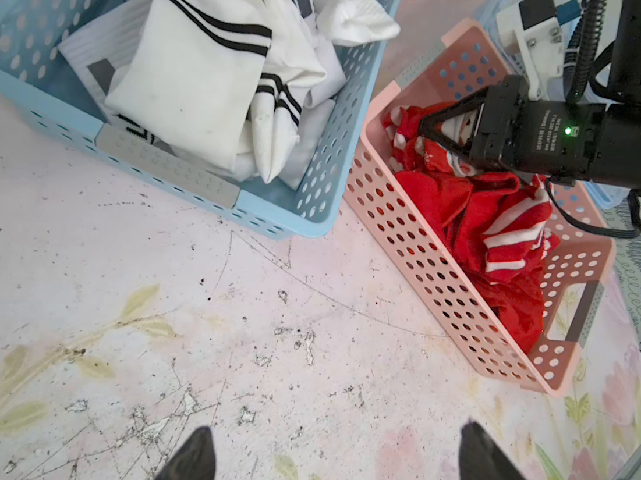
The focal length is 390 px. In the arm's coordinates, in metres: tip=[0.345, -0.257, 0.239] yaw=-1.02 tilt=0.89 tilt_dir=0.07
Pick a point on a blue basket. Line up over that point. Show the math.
Blue basket: pixel (174, 170)
Spot straight below the gripper: (187, 384)
Offset right in the image ≈ -0.032 m
Offset up in the image ≈ 0.114 m
Image right, in the arm's axes = (cos(yaw), sin(yaw)) = (cos(-1.02), sin(-1.02)) = (0.523, -0.852)
Image up, in the arm's axes = (-sin(yaw), cos(yaw)) = (0.852, 0.523)
Move = offset right × image right + offset up × image up = -0.032 × (0.523, -0.852) + 0.114 × (0.852, 0.523) = (0.080, 0.087) m
Target = tip + move = (0.345, -0.257) + (0.080, 0.087) = (0.425, -0.170) m
Distance to move = √(0.080² + 0.087²) = 0.118 m
Lined up before the move (within 0.02 m)? 0.118 ≥ 0.02, so no
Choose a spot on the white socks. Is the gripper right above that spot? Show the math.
White socks: pixel (205, 86)
Spot straight below the gripper: (187, 384)
Offset right in the image ≈ -0.019 m (measured parallel to the ground, though from here the point appears right of the landing spot)
Offset up in the image ≈ 0.175 m
Image right, in the arm's axes = (cos(yaw), sin(yaw)) = (cos(-1.02), sin(-1.02)) = (0.523, -0.852)
Image up, in the arm's axes = (-sin(yaw), cos(yaw)) = (0.852, 0.523)
Move = offset right × image right + offset up × image up = -0.019 × (0.523, -0.852) + 0.175 × (0.852, 0.523) = (0.139, 0.108) m
Target = tip + move = (0.345, -0.257) + (0.139, 0.108) = (0.484, -0.149) m
Distance to move = √(0.139² + 0.108²) = 0.176 m
Lined up (within 0.02 m)? 0.176 ≥ 0.02, so no
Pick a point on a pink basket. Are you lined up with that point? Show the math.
Pink basket: pixel (422, 273)
Spot straight below the gripper: (187, 384)
Offset right in the image ≈ 0.192 m
Offset up in the image ≈ 0.085 m
Image right, in the arm's axes = (cos(yaw), sin(yaw)) = (cos(-1.02), sin(-1.02)) = (0.523, -0.852)
Image up, in the arm's axes = (-sin(yaw), cos(yaw)) = (0.852, 0.523)
Move = offset right × image right + offset up × image up = 0.192 × (0.523, -0.852) + 0.085 × (0.852, 0.523) = (0.173, -0.119) m
Target = tip + move = (0.345, -0.257) + (0.173, -0.119) = (0.518, -0.376) m
Distance to move = √(0.173² + (-0.119)²) = 0.210 m
Lined up (within 0.02 m)? 0.210 ≥ 0.02, so no
